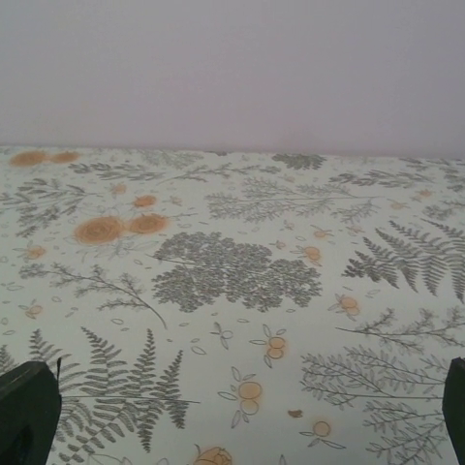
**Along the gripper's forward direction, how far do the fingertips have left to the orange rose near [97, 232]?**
9.5 in.

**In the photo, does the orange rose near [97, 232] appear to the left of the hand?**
Yes.

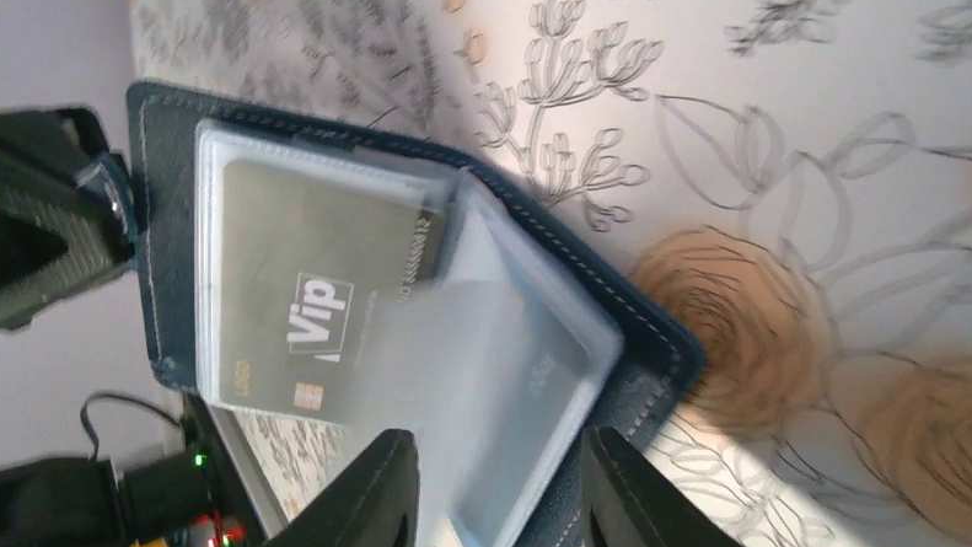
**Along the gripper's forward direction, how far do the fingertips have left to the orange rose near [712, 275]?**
0.6 in.

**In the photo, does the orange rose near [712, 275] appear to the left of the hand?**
No.

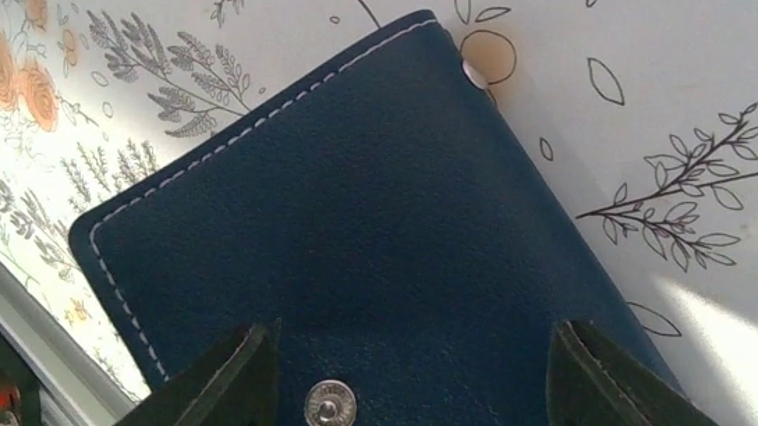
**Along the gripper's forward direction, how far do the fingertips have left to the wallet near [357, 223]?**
0.7 in.

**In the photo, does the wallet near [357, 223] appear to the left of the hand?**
Yes.

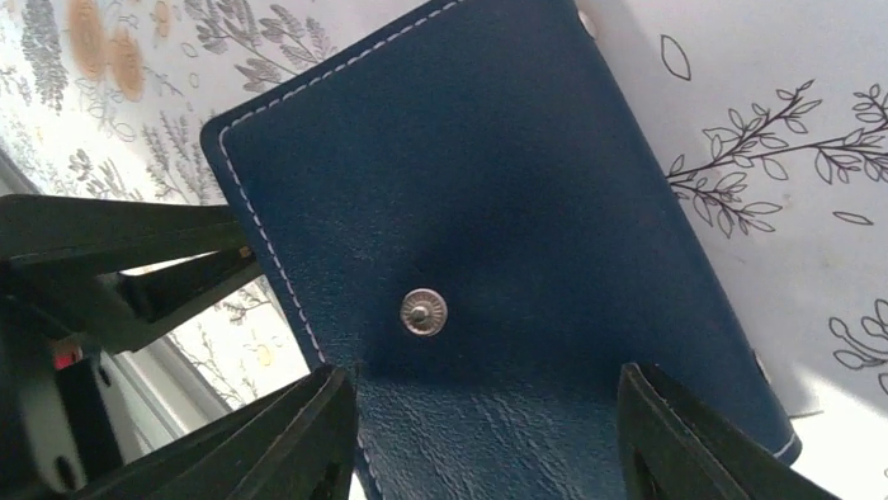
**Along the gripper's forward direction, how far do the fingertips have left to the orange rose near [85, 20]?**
7.4 in.

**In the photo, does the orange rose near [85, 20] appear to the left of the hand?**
Yes.

